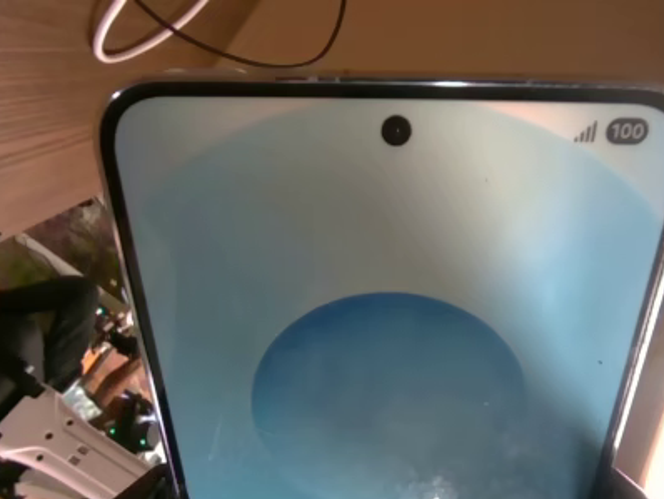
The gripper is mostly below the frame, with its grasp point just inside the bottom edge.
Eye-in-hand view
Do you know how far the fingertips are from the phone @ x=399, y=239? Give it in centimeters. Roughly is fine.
5
